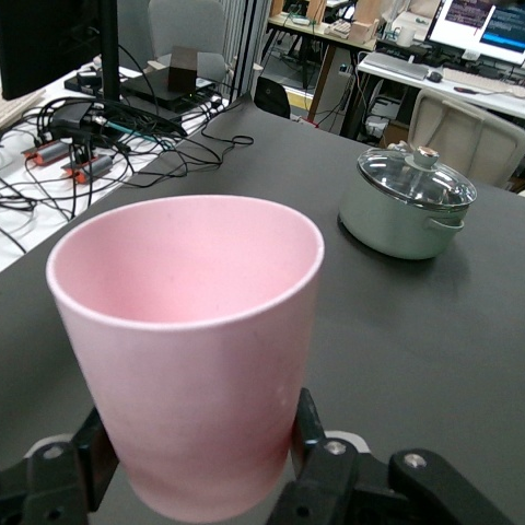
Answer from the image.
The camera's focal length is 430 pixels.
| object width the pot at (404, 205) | 232 millimeters |
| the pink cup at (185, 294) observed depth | 147 millimeters |
